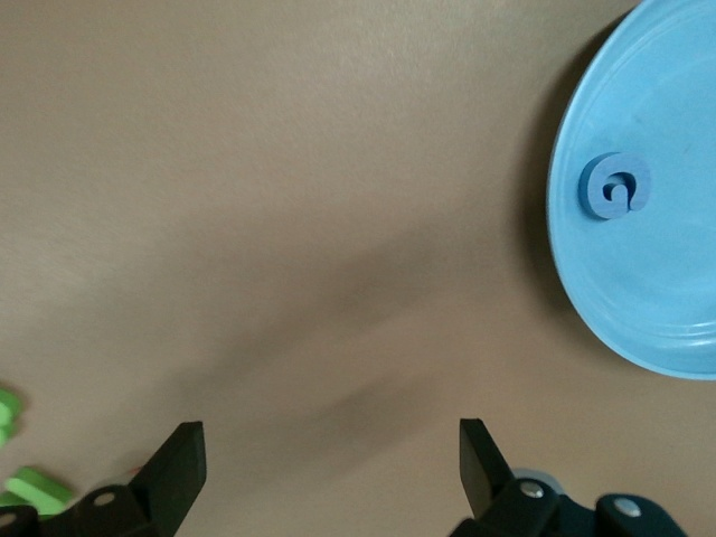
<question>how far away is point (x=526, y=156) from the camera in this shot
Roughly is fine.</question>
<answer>0.21 metres</answer>
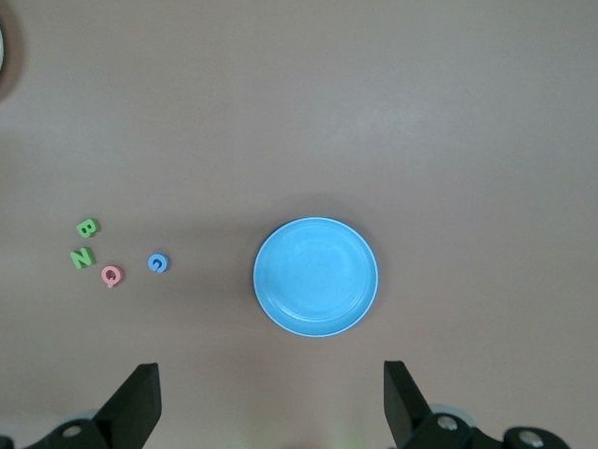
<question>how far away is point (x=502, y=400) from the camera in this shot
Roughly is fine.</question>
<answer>0.65 metres</answer>
